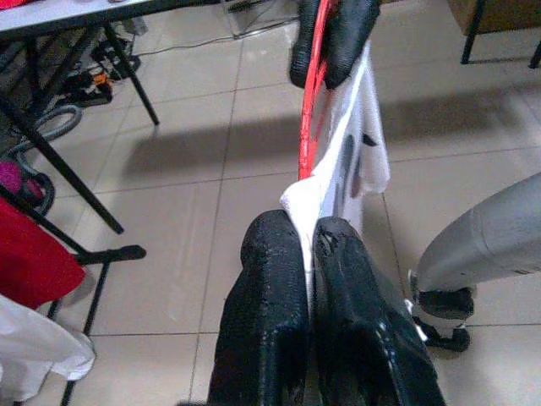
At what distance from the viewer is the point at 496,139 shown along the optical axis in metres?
1.122

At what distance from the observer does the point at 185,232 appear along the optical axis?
1110 millimetres

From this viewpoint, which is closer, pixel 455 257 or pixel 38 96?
pixel 455 257

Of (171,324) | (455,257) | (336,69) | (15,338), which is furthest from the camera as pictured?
(171,324)

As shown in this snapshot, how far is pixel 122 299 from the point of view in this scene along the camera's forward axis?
39.91 inches

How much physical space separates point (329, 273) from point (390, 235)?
98.9 cm

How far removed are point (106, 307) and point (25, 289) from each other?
0.746 ft

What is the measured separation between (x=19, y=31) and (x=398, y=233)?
0.982 metres

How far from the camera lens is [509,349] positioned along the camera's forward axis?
0.777m

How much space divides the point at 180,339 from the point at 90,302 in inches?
12.94

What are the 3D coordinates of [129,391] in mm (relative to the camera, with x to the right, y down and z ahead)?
(-367, 474, 866)

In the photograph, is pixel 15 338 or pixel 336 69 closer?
pixel 336 69

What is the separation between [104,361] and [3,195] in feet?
1.652

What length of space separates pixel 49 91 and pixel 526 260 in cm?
105.3

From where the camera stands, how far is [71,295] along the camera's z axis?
1052 millimetres

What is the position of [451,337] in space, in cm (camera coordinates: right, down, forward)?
(40.1, 30.3, 77.4)

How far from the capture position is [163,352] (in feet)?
2.965

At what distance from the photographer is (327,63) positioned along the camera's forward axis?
145 mm

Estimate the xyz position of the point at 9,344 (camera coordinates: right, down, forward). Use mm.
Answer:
(-569, 301, 735)

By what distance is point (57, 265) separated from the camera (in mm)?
866

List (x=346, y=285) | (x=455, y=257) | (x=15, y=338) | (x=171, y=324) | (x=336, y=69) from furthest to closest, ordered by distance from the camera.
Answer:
(x=171, y=324)
(x=15, y=338)
(x=455, y=257)
(x=336, y=69)
(x=346, y=285)

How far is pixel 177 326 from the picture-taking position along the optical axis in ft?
3.067

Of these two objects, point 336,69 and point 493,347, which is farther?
point 493,347
